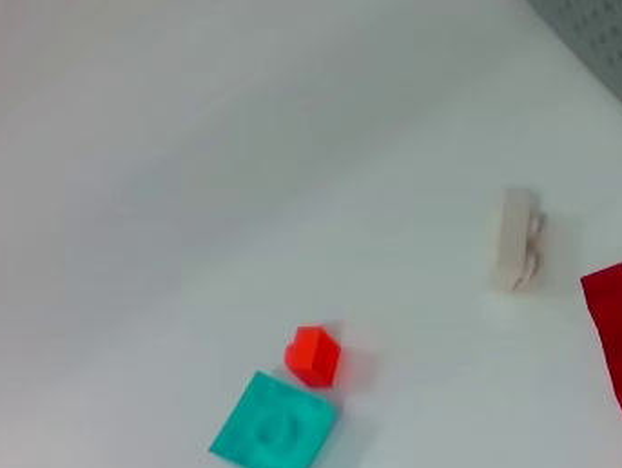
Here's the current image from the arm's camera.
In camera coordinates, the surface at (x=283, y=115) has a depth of 45.2 cm.
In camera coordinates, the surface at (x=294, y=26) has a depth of 47.8 cm.
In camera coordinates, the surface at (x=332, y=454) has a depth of 35.5 cm.
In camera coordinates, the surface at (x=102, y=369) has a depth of 42.3 cm.
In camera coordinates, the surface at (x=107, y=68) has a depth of 52.2 cm.
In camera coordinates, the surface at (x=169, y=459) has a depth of 38.5 cm.
